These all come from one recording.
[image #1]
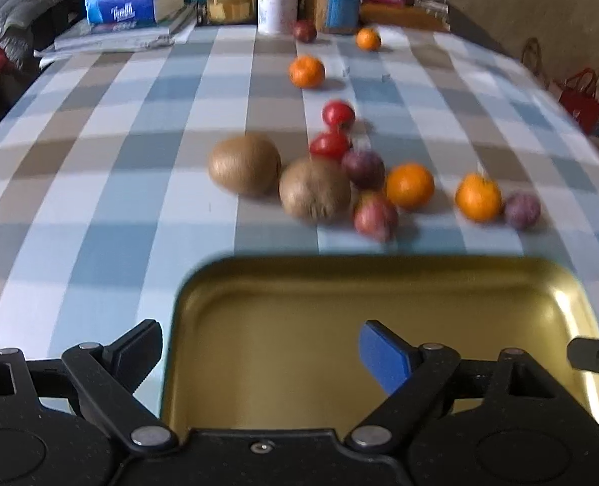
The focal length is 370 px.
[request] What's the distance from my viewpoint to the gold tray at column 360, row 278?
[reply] 25.2 cm
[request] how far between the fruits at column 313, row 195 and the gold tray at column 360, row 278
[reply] 6.6 cm
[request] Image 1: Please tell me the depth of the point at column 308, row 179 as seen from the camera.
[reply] 26.4 cm
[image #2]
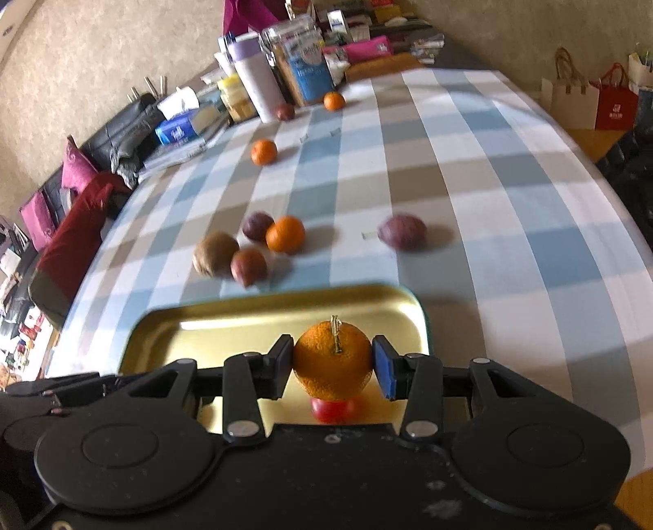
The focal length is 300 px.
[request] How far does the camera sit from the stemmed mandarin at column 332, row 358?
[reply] 12.2 cm
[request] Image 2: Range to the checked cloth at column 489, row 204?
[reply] 27.6 cm
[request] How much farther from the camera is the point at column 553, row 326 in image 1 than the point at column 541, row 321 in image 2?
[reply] 5.4 cm
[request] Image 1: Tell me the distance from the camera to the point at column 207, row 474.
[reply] 5.0 cm
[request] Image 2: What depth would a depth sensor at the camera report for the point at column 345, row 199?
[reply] 34.4 cm
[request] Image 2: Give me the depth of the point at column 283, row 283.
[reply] 29.7 cm
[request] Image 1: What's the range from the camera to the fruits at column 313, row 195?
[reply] 26.2 cm
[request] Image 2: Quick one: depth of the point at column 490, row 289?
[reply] 22.5 cm
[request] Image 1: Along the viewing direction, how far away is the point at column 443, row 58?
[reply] 52.2 cm
